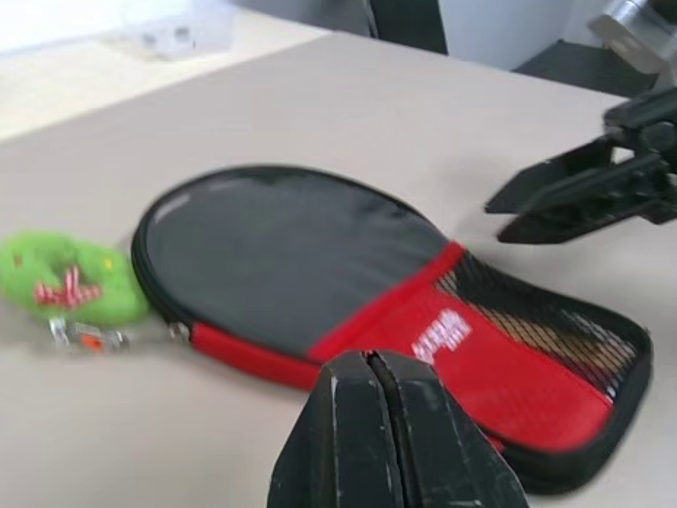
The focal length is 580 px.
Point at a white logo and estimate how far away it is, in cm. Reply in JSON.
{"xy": [448, 332], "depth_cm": 26.3}
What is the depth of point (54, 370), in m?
0.25
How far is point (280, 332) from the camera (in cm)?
26.6
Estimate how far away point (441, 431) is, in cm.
7.1
